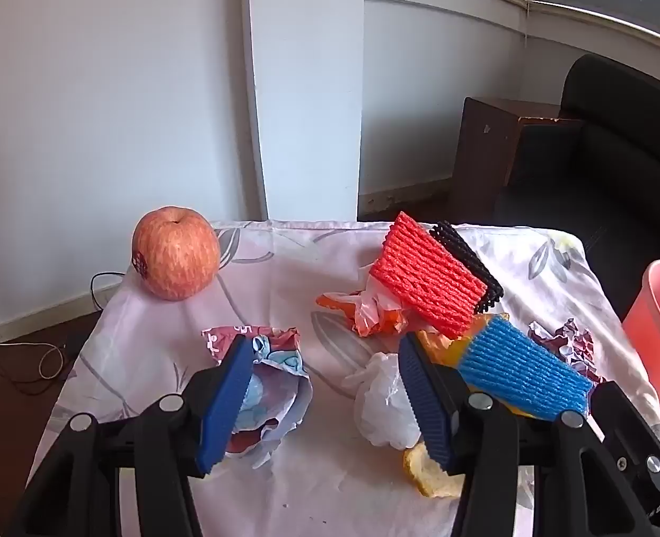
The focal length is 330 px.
distance camera to the point at <519, 162> (millimeters): 696
the crumpled wrapper near <272, 391> distance to camera (millimeters): 199
the point at <240, 105> vs the apple near <175, 253> farther: point at <240, 105>
